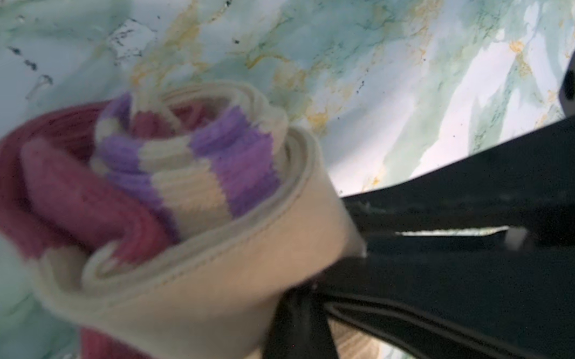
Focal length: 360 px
The depth of the point at <193, 161> is 67 millimetres.
The depth of the point at <419, 19> is 158 millimetres.
The depth of the point at <104, 94> is 95 millimetres.
The depth of the point at <381, 336> is 101 millimetres.
